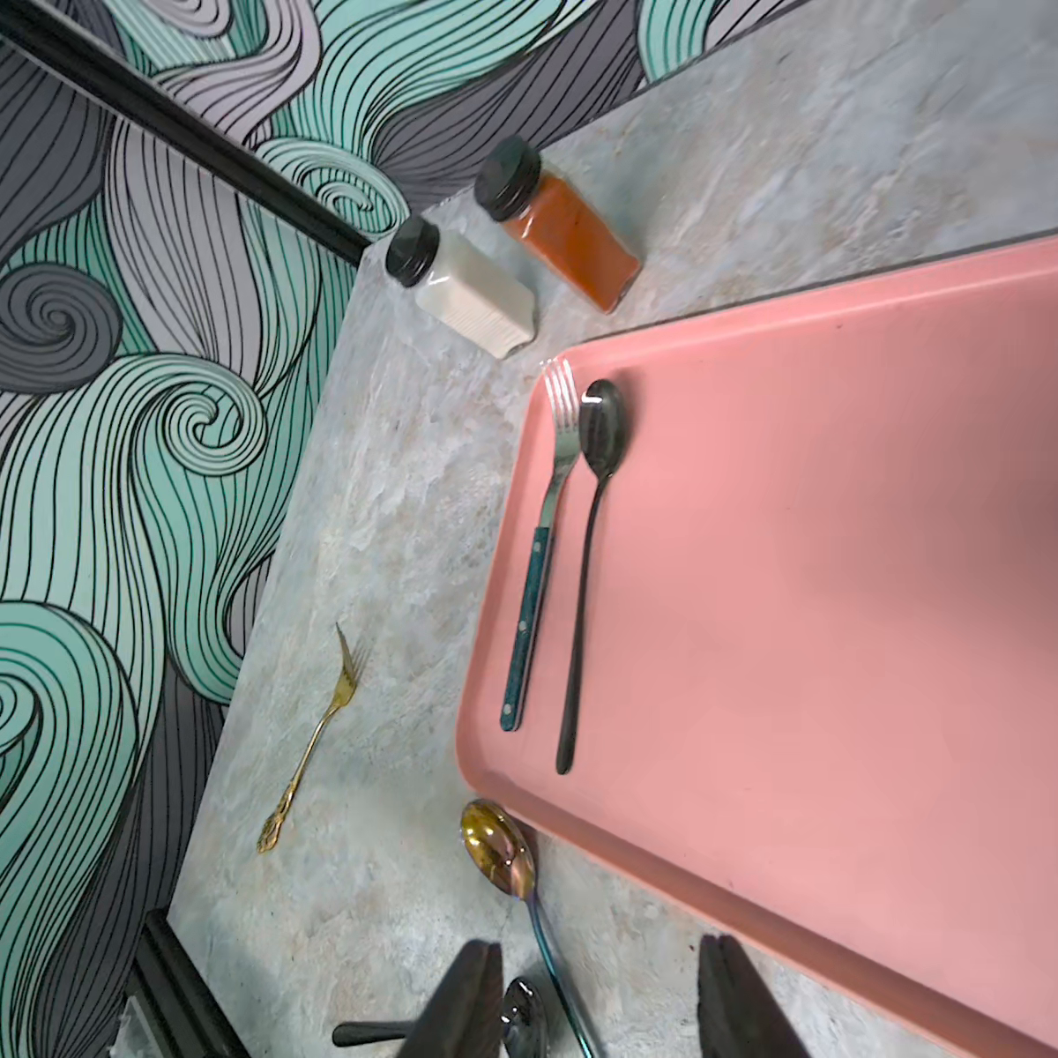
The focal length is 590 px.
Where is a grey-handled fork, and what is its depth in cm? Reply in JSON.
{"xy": [560, 380], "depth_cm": 37.4}
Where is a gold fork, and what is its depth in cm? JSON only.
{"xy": [348, 663], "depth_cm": 47.6}
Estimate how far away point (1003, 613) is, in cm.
20.9
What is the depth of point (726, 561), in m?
0.278
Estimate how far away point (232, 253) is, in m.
0.666
